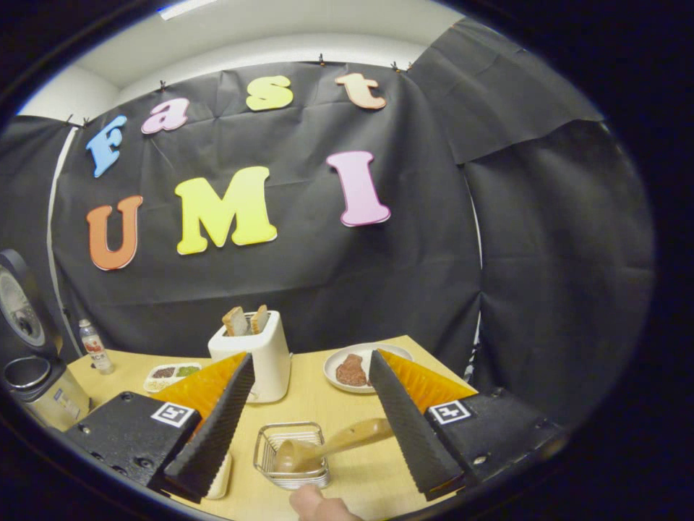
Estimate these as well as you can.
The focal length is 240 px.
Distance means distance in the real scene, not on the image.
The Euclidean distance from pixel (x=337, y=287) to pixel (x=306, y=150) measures 54.5 cm.
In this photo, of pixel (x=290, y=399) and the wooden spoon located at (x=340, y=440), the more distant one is pixel (x=290, y=399).
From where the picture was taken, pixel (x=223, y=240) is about 65.3 cm away.
